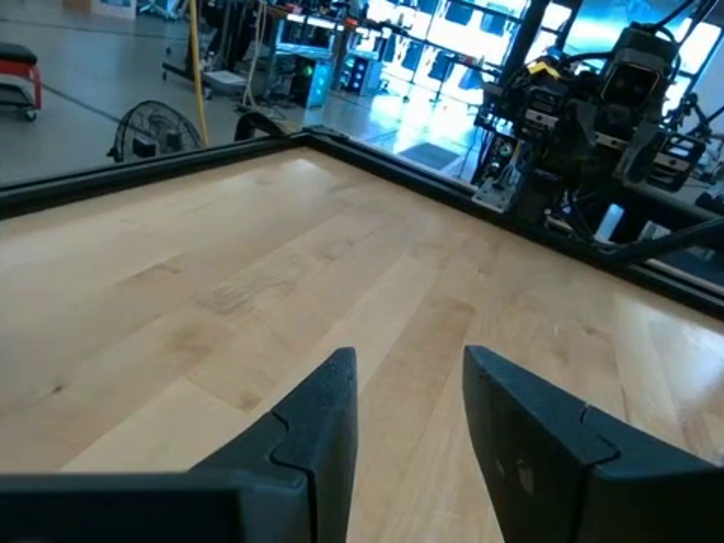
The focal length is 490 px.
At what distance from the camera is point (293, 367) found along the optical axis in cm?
31.1

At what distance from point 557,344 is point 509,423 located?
1.312 feet

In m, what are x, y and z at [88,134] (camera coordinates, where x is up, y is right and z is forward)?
(0.772, -1.550, 2.750)

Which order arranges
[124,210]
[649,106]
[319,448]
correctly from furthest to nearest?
1. [649,106]
2. [124,210]
3. [319,448]

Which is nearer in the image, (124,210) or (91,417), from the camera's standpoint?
(91,417)

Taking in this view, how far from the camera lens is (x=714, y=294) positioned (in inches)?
26.35

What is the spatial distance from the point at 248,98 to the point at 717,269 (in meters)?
4.312

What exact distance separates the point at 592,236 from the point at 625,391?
342 millimetres

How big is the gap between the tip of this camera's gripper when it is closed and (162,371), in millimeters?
209

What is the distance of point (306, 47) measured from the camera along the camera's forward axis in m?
4.273

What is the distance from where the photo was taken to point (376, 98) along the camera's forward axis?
439.1 centimetres

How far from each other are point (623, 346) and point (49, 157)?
104.64 inches

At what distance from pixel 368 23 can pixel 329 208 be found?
3982 millimetres

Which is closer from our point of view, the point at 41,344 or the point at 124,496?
the point at 124,496

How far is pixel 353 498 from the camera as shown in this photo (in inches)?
9.40

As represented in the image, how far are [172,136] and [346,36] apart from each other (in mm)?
2981

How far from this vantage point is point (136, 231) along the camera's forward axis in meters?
0.400

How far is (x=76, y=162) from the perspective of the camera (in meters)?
2.392

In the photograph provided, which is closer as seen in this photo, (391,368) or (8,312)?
(8,312)

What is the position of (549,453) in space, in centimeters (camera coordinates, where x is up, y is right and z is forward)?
(-2.5, 2.6, 6.7)

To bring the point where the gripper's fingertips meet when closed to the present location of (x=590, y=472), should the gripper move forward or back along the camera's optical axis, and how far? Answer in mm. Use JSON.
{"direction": "back", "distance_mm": 52}

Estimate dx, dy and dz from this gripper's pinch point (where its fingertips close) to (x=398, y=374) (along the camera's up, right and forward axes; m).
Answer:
(-0.051, 0.015, 0.229)

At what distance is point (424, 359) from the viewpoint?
36.2cm

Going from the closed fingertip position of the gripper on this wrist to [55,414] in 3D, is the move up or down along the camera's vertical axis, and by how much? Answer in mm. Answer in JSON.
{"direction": "down", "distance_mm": 47}

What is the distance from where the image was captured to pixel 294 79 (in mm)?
4526

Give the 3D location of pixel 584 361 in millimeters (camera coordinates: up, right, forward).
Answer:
(-80, 198, 433)

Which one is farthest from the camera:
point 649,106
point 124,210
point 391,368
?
point 649,106
